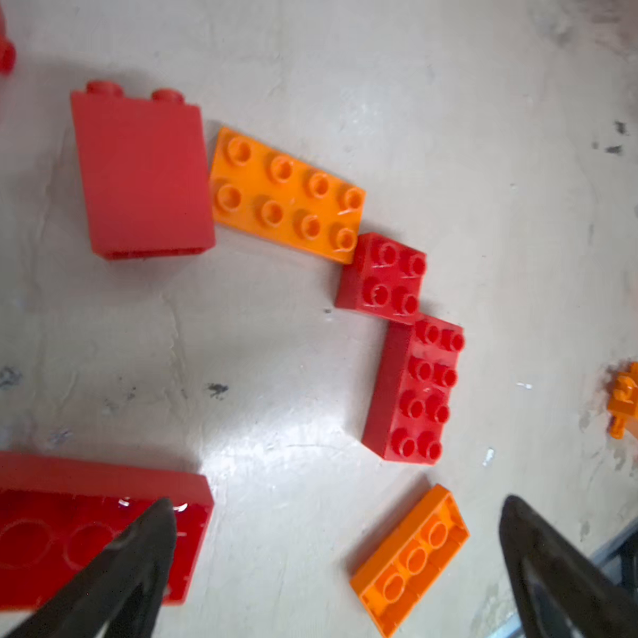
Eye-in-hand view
Prompt: Relative to the long red brick near x=418, y=387, is the camera's pointing error a leftward one?
Response: Yes

Prompt: Does the tall red brick near x=144, y=177 lie within pixel columns 0 to width / 2?
Response: Yes

Prompt: In a camera coordinate system whose z axis points into the scene, would the tall red brick near x=144, y=177 sit at a lower z than the small red brick near x=382, y=277?
Response: Yes

